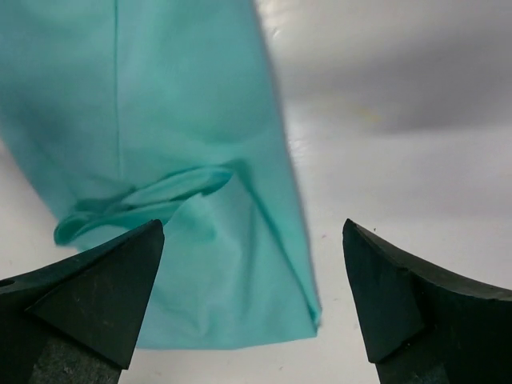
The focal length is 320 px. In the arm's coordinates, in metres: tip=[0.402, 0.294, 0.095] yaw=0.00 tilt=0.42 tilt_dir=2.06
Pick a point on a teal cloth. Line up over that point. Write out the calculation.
Teal cloth: pixel (139, 111)
Spot straight below the gripper: (277, 169)
Gap right in the picture ≈ -0.092 m
Gap up in the picture ≈ 0.034 m
Picture right, in the arm's axes = (cos(yaw), sin(yaw)) = (cos(0.00), sin(0.00)) = (1.000, 0.000)
Picture up, in the arm's axes = (-sin(yaw), cos(yaw)) = (0.000, 1.000)
Move = gap right × picture right + gap up × picture up = -0.092 × (1.000, 0.000) + 0.034 × (0.000, 1.000) = (-0.092, 0.034) m
Goal = tip + move = (0.402, 0.294) + (-0.092, 0.034) = (0.310, 0.328) m
Distance to move = √((-0.092)² + 0.034²) = 0.098 m
Already lined up (within 0.02 m)? 0.098 ≥ 0.02, so no
